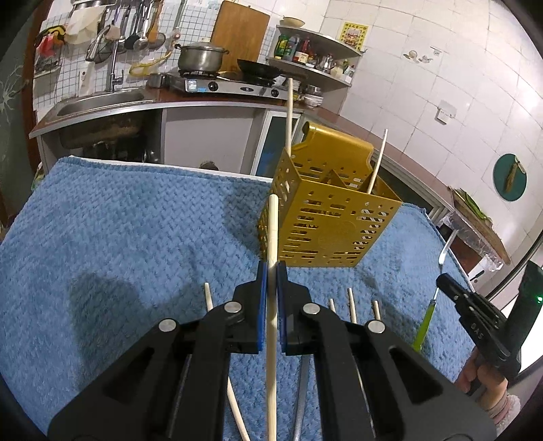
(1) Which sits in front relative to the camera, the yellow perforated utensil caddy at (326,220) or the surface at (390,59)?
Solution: the yellow perforated utensil caddy at (326,220)
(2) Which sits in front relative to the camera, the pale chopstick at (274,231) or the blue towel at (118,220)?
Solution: the pale chopstick
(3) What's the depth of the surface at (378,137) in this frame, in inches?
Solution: 56 in
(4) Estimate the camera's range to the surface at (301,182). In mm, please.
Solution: 184 mm
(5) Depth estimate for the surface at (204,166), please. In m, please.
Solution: 1.14 m
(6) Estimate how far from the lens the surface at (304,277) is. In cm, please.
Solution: 26 cm
